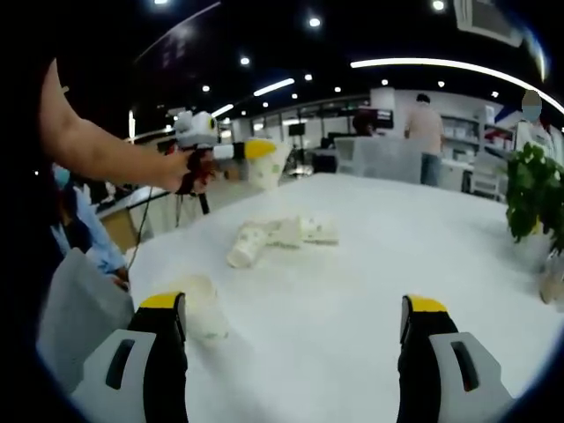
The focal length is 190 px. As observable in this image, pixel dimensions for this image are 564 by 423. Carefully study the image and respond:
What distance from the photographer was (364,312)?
236 mm

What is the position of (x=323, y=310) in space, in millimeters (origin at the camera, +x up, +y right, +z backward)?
(-146, 49, -253)

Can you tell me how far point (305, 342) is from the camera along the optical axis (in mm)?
204

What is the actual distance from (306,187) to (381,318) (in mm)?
771

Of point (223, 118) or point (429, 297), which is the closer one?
point (429, 297)

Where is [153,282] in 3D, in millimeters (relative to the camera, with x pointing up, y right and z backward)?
(-154, -309, -316)

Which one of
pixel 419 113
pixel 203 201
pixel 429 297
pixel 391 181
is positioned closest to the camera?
pixel 429 297

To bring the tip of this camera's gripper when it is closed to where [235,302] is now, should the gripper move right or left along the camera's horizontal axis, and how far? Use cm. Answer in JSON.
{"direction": "left", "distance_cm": 10.4}

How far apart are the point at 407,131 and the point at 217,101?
5059 millimetres

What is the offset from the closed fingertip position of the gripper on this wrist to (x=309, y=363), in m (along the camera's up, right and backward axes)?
(-0.126, 0.011, -0.045)

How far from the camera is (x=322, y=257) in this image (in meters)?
0.38

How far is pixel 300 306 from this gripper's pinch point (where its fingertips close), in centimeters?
16.5

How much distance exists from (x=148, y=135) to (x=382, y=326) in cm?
703.4

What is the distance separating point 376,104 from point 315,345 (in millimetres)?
5489

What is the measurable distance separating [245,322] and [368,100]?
5839mm

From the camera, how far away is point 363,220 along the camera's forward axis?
0.53m

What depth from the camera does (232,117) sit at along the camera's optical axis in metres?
5.37

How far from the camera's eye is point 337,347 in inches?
7.44

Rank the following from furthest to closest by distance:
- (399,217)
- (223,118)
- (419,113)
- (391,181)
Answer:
(223,118), (419,113), (391,181), (399,217)

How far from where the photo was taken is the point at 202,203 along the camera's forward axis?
807 mm

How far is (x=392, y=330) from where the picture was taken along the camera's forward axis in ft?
0.64

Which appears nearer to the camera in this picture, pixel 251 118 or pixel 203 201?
pixel 203 201

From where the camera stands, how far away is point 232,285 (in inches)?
12.56

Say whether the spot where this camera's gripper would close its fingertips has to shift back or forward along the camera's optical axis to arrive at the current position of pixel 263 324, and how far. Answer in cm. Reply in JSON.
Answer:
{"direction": "forward", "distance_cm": 10.8}

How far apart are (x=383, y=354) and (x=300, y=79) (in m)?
5.19

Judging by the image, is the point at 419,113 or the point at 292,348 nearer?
the point at 292,348

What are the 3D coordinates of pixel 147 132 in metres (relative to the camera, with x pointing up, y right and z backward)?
(2.709, -4.771, -4.397)
